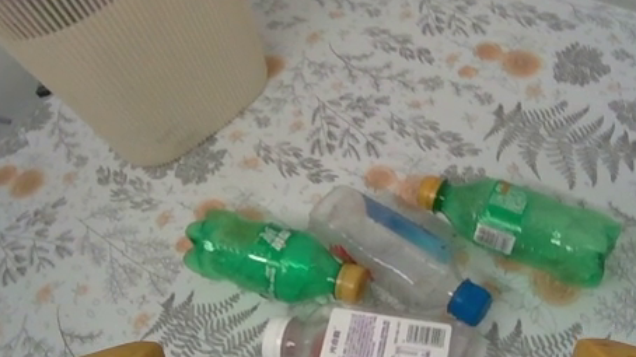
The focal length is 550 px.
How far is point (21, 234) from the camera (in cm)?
58.3
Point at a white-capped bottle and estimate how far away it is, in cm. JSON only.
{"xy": [378, 354], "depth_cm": 40.0}
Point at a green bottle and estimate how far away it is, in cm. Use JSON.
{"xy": [259, 254], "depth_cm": 44.6}
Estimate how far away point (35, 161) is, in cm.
64.5
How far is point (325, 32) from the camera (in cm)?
68.3
